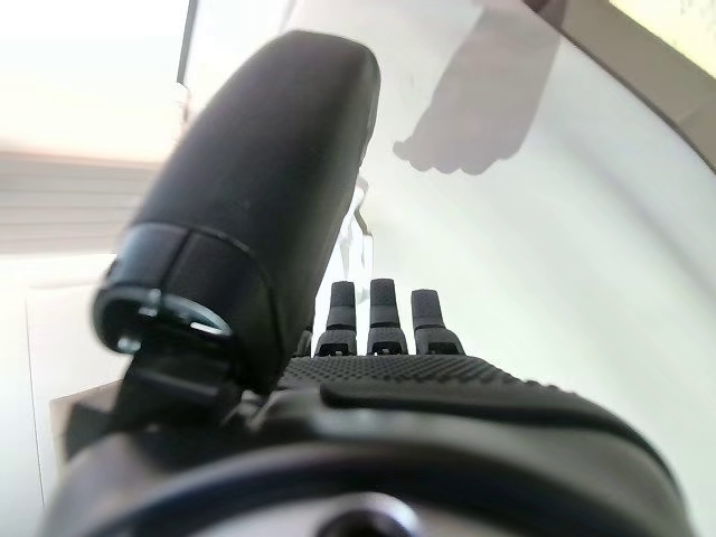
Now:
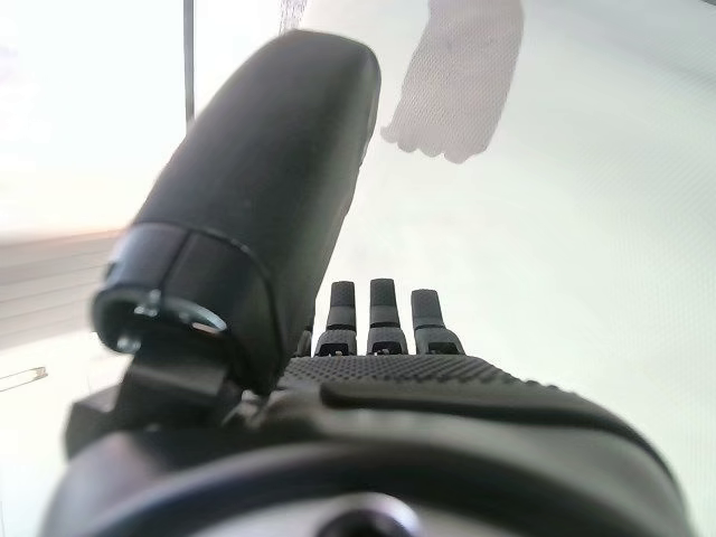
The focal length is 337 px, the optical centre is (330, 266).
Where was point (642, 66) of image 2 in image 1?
[560, 150]
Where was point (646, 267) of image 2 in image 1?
[511, 322]
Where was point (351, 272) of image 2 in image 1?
hidden
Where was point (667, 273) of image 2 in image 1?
[525, 330]
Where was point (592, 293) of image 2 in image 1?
[469, 332]
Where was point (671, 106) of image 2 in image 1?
[570, 192]
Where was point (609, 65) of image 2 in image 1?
[534, 142]
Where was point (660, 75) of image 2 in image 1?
[571, 162]
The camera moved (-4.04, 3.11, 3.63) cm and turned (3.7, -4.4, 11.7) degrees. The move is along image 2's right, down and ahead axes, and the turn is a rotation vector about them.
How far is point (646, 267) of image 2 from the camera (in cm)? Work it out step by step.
Match in image 1: (511, 322)
Lens distortion: small
Corrected for the turn = (511, 322) rotated by (-3.7, 4.4, -11.7) degrees = (558, 305)
Parallax in x = 558 − 646 = -88 px
Pixels from centre = 558 − 330 = 228 px
Depth = (focal length × move right − pixels from centre × move ahead) ÷ parallax = (337 × (-4.04) − 228 × 3.63) ÷ (-88) = (-1361.48 − 827.64) ÷ (-88) = -2189.12 ÷ (-88) = 24.9 cm
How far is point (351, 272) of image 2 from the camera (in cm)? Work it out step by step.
Match in image 1: hidden, so can't triangulate
Estimated depth ≈ 47.2 cm
